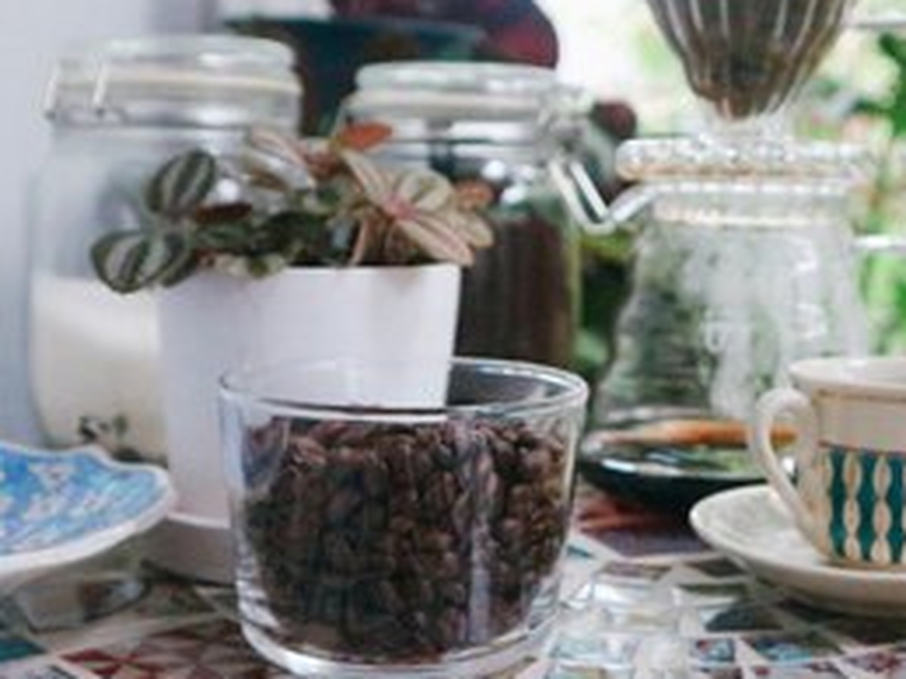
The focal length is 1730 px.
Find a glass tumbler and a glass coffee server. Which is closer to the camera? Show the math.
Glass tumbler: at (400, 516), depth ≈ 46.1 cm
Glass coffee server: at (746, 166), depth ≈ 66.1 cm
Depths: 46.1 < 66.1
Closer: glass tumbler
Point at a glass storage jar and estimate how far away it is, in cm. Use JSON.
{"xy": [106, 194], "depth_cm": 65.0}
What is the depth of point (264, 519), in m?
0.471
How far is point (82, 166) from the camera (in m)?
0.652
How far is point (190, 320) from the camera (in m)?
0.549
